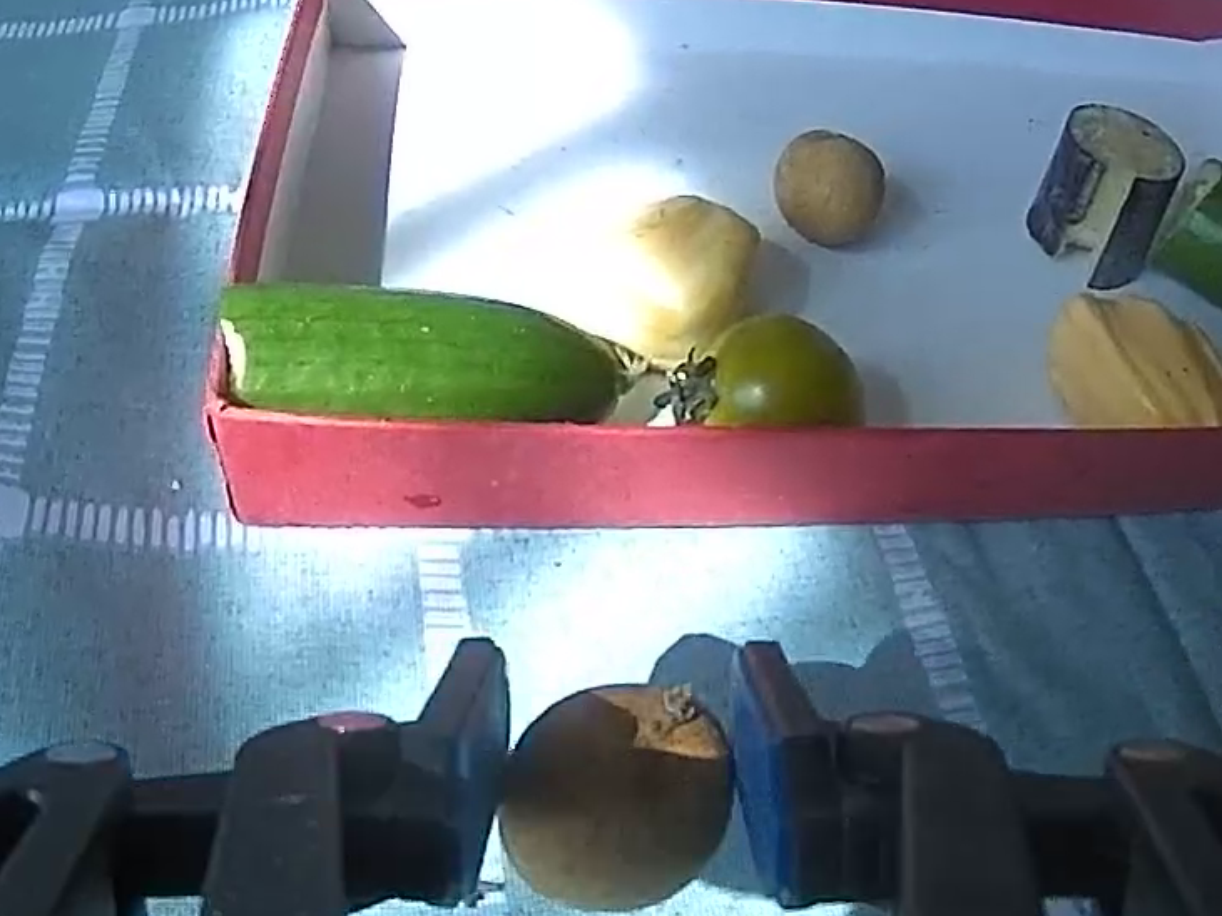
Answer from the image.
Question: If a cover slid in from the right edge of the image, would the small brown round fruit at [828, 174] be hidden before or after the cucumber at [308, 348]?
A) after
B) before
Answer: B

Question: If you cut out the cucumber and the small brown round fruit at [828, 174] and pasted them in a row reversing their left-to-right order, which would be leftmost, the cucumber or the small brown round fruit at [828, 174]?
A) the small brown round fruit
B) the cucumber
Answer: A

